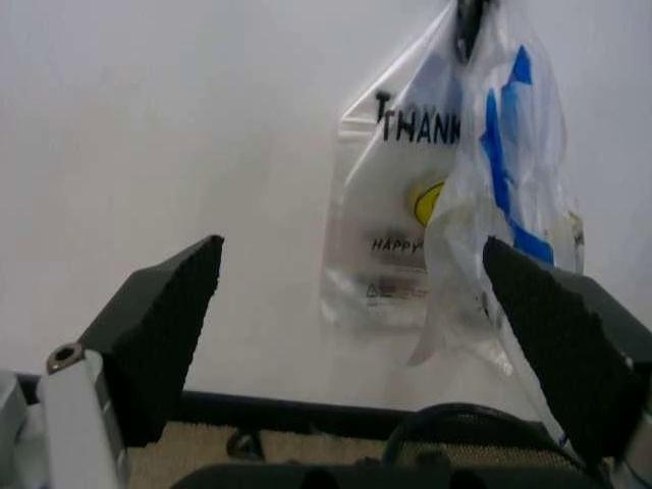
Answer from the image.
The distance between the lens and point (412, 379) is 59 cm.
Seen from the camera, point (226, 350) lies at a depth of 55 cm.
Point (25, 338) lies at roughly 52 cm from the camera.
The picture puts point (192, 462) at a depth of 53 cm.
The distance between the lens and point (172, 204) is 47 cm.
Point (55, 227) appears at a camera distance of 47 cm.
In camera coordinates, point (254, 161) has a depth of 46 cm.
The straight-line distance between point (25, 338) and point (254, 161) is 43 cm.
